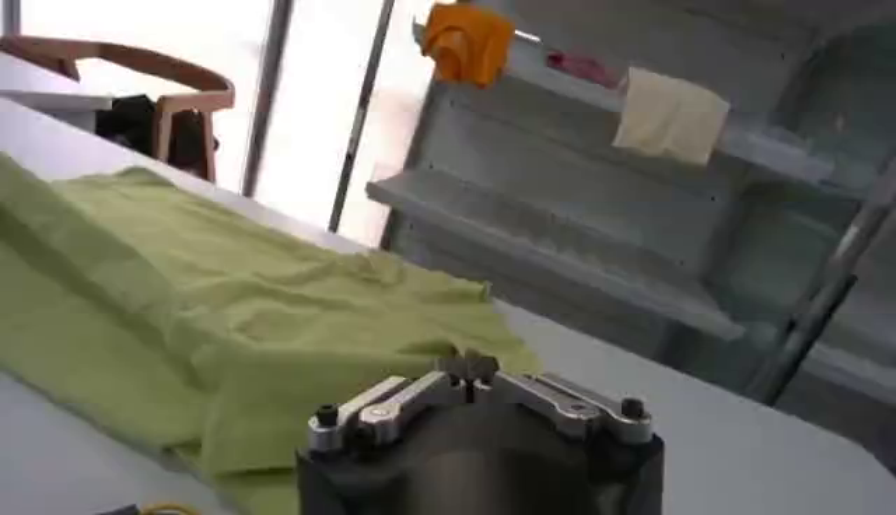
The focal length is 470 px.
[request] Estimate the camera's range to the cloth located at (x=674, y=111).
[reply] 915mm.
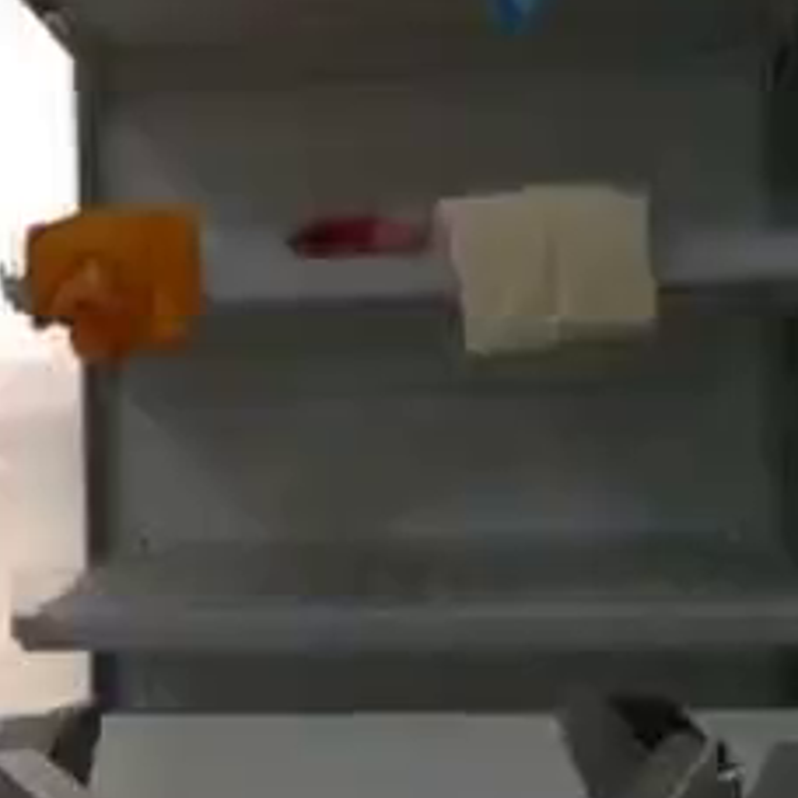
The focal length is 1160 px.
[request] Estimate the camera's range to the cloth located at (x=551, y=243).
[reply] 1140mm.
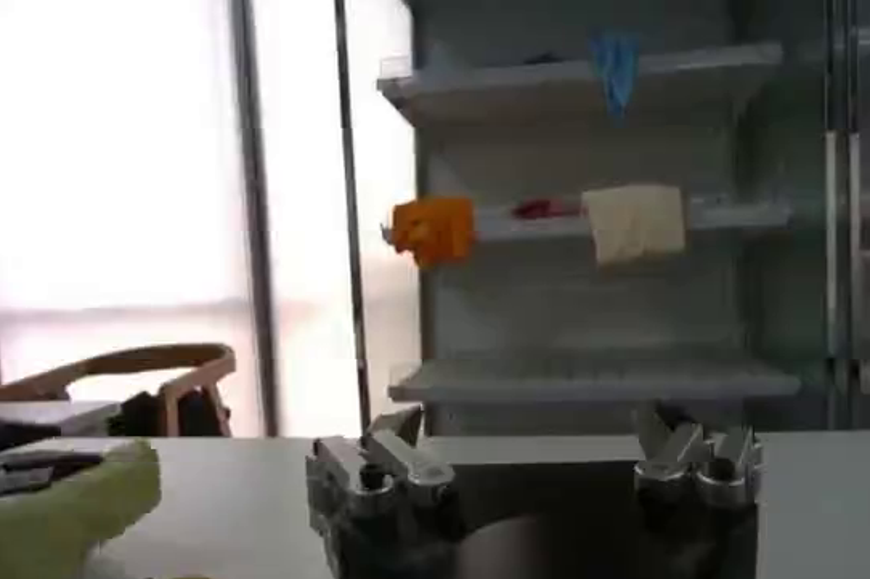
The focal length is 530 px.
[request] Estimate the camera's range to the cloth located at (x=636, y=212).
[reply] 1128mm.
